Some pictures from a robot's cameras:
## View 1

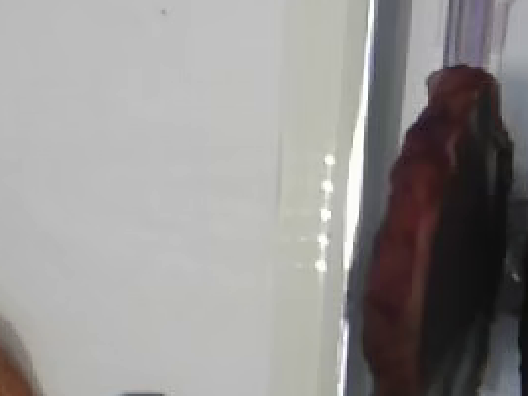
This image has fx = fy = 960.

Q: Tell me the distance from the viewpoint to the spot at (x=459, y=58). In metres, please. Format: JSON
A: {"estimate_m": 0.268}
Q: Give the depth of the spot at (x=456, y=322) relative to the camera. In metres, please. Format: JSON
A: {"estimate_m": 0.207}
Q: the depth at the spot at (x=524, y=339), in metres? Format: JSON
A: {"estimate_m": 0.223}
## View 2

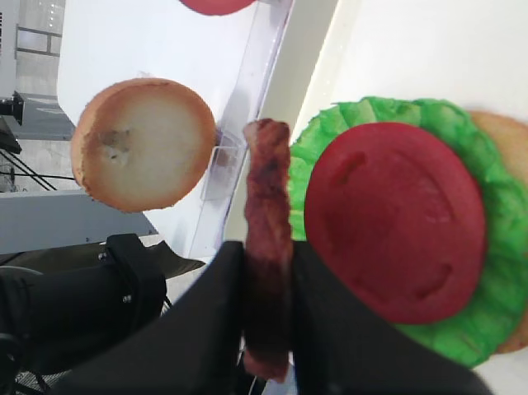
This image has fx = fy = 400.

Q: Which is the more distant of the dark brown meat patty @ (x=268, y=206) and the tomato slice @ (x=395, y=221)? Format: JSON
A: {"estimate": "tomato slice"}
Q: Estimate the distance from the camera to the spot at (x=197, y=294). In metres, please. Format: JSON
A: {"estimate_m": 0.086}
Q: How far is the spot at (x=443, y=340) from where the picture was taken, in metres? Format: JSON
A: {"estimate_m": 0.156}
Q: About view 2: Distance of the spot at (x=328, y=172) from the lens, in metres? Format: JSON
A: {"estimate_m": 0.182}
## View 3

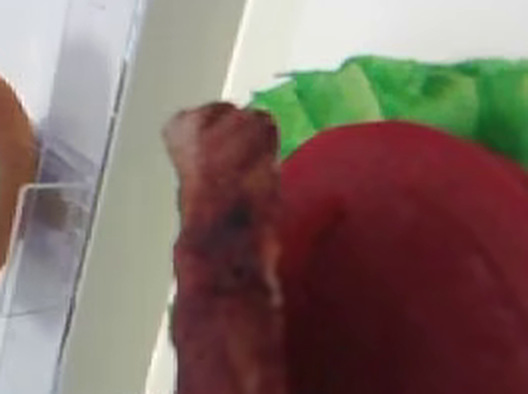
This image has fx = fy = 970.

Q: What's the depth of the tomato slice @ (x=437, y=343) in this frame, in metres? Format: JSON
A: {"estimate_m": 0.156}
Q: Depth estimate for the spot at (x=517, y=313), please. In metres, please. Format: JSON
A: {"estimate_m": 0.147}
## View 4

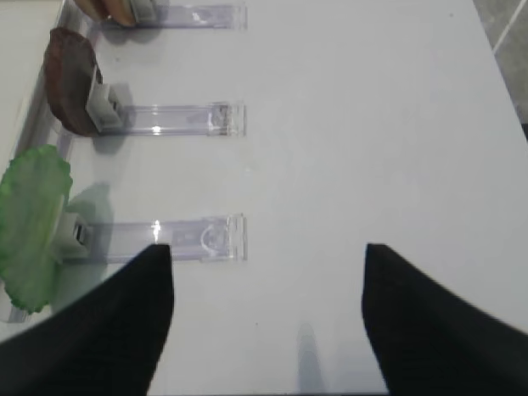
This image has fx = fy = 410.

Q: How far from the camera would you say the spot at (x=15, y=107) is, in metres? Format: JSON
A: {"estimate_m": 0.416}
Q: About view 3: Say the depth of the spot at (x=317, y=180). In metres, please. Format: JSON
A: {"estimate_m": 0.171}
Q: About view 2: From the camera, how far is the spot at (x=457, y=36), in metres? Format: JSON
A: {"estimate_m": 0.173}
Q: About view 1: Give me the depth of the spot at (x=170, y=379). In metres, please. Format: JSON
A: {"estimate_m": 0.288}
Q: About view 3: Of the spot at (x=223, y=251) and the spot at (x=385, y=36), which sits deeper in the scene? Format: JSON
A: {"estimate": "spot at (x=385, y=36)"}
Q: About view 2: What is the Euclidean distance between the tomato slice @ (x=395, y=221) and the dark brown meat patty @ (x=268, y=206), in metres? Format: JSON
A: {"estimate_m": 0.074}
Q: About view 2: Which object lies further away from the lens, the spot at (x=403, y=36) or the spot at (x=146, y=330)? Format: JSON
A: {"estimate": "spot at (x=403, y=36)"}
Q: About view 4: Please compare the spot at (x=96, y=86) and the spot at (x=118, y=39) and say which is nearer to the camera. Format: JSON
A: {"estimate": "spot at (x=96, y=86)"}
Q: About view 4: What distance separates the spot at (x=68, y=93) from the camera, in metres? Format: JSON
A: {"estimate_m": 0.334}
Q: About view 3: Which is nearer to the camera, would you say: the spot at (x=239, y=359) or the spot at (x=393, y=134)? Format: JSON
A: {"estimate": "spot at (x=239, y=359)"}
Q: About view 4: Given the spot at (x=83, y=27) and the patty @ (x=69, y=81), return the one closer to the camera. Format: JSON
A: {"estimate": "patty @ (x=69, y=81)"}
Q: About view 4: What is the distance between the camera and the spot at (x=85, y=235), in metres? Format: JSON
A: {"estimate_m": 0.338}
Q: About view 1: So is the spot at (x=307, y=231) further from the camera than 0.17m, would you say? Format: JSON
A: {"estimate": true}
